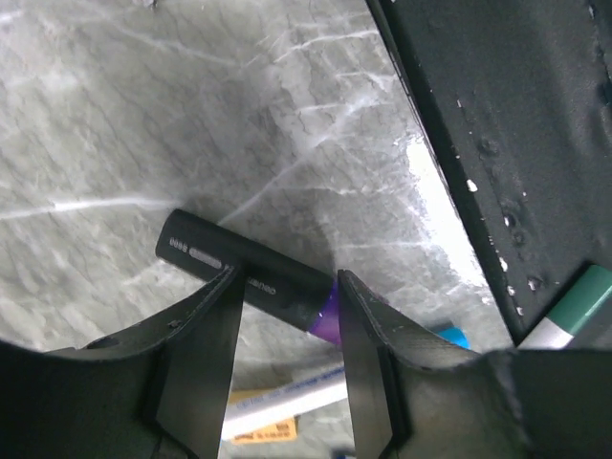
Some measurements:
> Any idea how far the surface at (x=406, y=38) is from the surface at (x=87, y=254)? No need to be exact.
165 mm
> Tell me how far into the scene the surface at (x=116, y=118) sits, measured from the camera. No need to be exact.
154 mm
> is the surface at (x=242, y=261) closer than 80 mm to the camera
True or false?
false
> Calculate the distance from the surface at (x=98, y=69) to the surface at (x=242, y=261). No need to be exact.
96 mm
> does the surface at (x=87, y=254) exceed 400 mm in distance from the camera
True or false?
false
